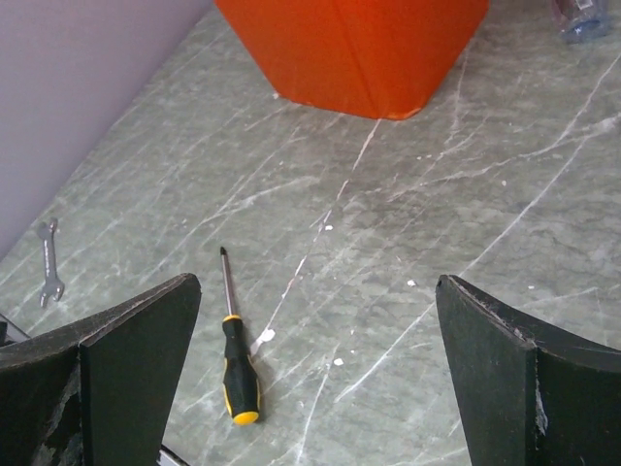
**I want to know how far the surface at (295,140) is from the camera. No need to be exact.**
54 cm

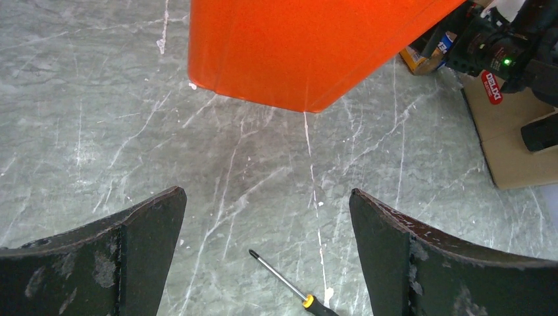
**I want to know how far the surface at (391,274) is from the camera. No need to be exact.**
9 cm

